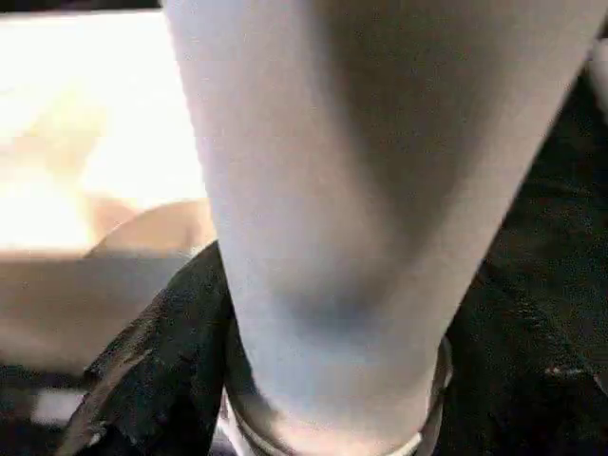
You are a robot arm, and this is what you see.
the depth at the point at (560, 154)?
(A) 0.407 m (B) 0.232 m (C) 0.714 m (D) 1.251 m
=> B
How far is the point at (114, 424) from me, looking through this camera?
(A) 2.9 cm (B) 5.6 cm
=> B
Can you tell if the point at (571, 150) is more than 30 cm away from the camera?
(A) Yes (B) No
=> B
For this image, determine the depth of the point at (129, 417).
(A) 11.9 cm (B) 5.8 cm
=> B
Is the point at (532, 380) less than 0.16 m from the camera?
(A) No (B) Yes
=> B
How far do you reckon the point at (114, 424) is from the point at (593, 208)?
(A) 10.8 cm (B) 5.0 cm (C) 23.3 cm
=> C
